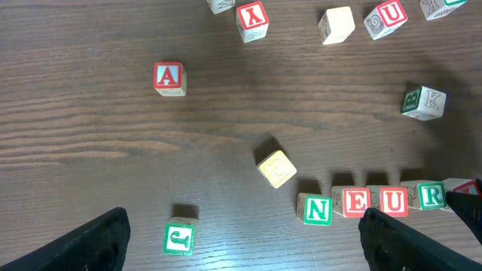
In a left-right flipped copy of this picture, which side would the yellow-faced cube at pixel 276,168 be on relative to the green-lettered cube at pixel 179,235, right or left?
left

Cutting the photo along a vertical line between the yellow-faced cube at pixel 276,168 and the green-lettered cube at pixel 179,235, which half, left or right, would the yellow-faced cube at pixel 276,168 end up in?
right

